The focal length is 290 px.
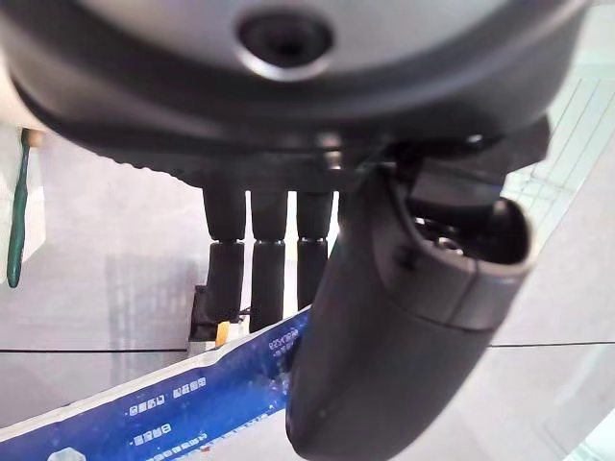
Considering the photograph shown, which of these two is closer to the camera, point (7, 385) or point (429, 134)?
point (429, 134)

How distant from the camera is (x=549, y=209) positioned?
0.540 meters

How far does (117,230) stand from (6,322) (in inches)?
9.32

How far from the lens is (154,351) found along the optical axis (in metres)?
0.528

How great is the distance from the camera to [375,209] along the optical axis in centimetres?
5.7

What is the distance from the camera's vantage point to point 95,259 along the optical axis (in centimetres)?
43.6

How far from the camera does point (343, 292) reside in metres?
0.066

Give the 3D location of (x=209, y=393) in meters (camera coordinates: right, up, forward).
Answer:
(-0.038, -0.058, 0.110)

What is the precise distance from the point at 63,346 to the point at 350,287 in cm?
62.8

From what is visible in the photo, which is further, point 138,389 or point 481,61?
point 138,389

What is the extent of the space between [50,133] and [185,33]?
43.1 centimetres

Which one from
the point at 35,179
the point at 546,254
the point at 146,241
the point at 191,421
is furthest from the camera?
the point at 546,254

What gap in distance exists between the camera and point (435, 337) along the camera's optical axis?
54 mm

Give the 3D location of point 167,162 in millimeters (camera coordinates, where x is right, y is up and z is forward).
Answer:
(-31, 17, 63)

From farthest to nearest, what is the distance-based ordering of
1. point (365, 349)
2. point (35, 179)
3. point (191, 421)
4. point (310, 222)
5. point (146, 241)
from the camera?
point (146, 241) → point (35, 179) → point (310, 222) → point (191, 421) → point (365, 349)

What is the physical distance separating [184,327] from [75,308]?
0.168 meters

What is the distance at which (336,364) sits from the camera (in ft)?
0.228

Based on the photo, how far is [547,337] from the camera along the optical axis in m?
0.675

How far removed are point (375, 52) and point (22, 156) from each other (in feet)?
1.474

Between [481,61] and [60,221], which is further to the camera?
[60,221]

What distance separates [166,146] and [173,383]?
3.71 inches

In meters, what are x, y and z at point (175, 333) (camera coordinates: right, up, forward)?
(-0.244, -0.169, 0.533)

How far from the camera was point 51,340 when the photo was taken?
481 millimetres
